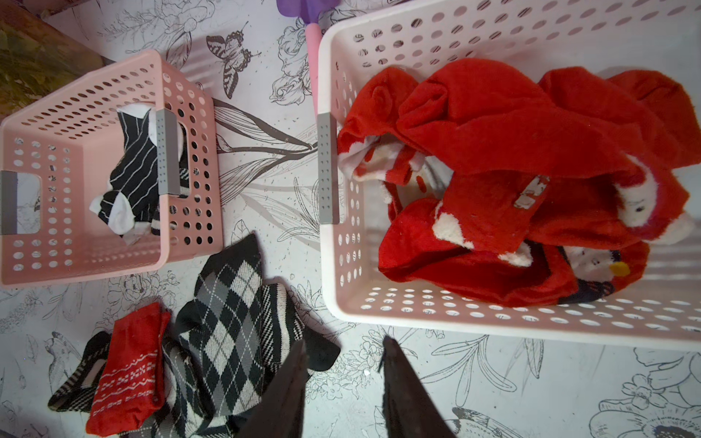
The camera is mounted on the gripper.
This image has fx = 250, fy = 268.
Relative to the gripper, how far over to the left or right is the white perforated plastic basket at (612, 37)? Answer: right 8.4 inches
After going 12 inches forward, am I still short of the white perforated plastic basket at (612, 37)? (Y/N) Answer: N
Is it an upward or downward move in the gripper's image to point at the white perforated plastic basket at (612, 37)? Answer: up
